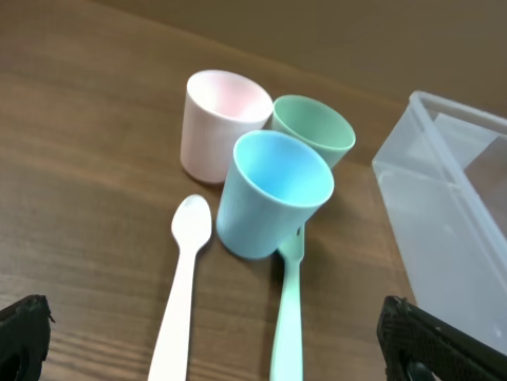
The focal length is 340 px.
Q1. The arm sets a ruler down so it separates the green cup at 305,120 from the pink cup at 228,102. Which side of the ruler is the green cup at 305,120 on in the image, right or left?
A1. Right

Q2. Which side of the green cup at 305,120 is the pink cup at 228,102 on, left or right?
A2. Left

